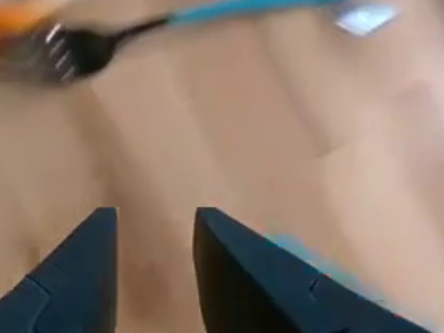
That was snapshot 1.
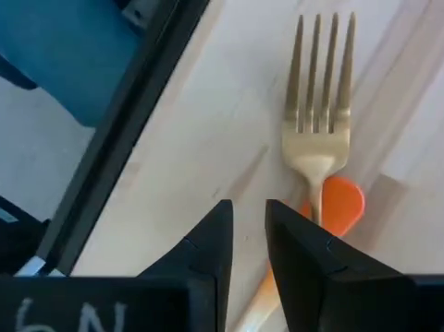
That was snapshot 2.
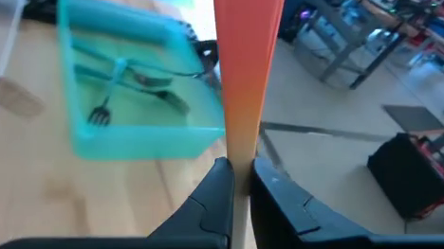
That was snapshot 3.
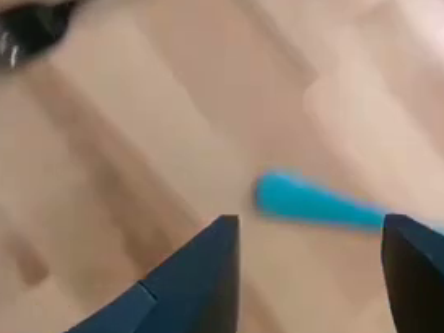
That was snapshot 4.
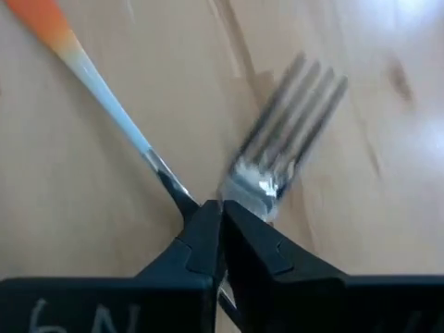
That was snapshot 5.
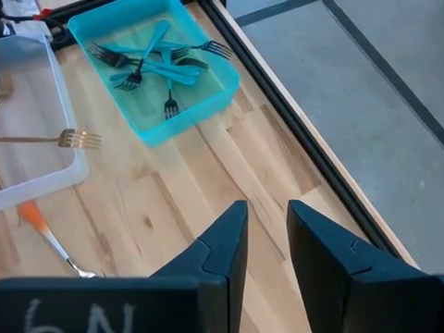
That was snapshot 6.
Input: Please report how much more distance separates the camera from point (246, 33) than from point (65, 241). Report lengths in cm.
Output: 126.2 cm.
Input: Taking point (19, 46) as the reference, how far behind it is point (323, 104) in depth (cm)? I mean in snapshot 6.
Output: 101.9 cm.
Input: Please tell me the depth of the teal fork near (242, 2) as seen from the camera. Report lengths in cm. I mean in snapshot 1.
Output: 27.0 cm.
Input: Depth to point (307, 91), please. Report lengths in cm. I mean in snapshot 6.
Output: 157.3 cm.
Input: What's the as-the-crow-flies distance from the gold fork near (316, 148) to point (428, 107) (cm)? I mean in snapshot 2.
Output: 4.5 cm.
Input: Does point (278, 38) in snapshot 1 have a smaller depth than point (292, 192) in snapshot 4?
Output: Nope.
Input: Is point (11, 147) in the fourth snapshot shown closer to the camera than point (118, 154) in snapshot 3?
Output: Yep.
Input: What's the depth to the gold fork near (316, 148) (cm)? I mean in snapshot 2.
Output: 12.1 cm.
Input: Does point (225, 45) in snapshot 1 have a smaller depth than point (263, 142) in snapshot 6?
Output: Yep.
